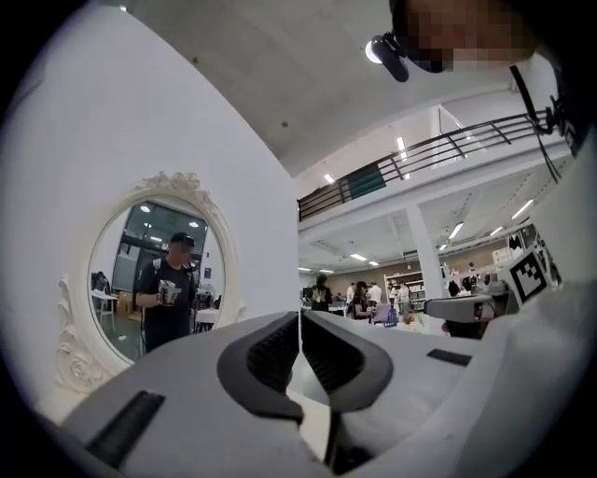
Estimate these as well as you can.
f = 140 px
Find the distance between the surface at (219, 191) and the surface at (223, 260). Around 28.8 cm
Find the distance between the surface at (173, 231) and the surface at (348, 122). Around 449.3 cm
Find the distance between the surface at (182, 175) and the surface at (259, 259). Around 45.9 cm
Estimate the distance between the camera and the surface at (361, 176). Around 279.1 cm
Out of the surface at (173, 231) and the surface at (219, 191), which is closer in? The surface at (173, 231)
Does the surface at (348, 122) appear deeper in the image than the surface at (182, 175)? Yes
Which one is deeper in the image, the surface at (259, 259) or the surface at (223, 260)? The surface at (259, 259)
